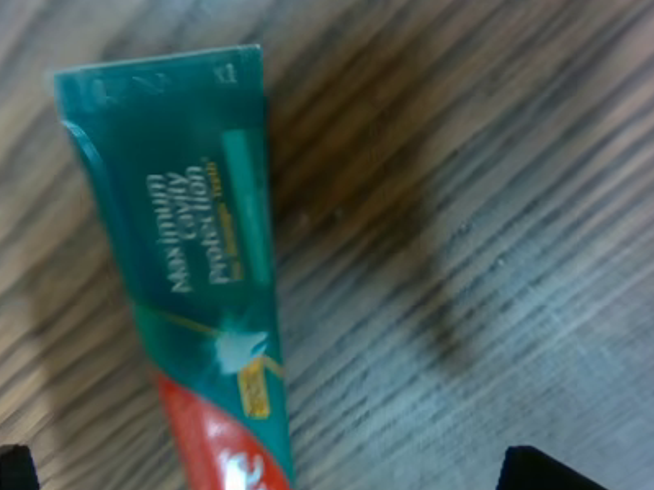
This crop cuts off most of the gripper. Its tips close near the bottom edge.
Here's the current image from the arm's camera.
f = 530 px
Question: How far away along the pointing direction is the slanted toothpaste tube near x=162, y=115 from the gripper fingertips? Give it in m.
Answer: 0.015 m

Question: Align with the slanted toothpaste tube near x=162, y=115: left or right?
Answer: left

